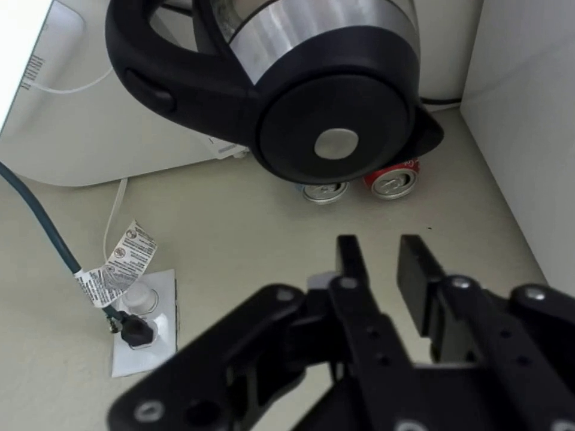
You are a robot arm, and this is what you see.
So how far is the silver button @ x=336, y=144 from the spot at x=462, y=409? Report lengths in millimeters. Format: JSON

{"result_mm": 194}

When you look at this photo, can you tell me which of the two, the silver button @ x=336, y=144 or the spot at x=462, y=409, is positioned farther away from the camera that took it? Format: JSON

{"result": "silver button @ x=336, y=144"}

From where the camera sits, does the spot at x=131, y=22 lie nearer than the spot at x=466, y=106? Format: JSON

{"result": true}

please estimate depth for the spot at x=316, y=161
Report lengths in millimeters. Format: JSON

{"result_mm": 270}

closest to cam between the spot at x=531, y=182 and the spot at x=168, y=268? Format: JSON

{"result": "spot at x=531, y=182"}

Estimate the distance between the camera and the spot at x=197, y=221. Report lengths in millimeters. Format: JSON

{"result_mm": 543}

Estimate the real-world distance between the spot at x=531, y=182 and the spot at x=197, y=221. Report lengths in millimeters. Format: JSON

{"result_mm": 367}

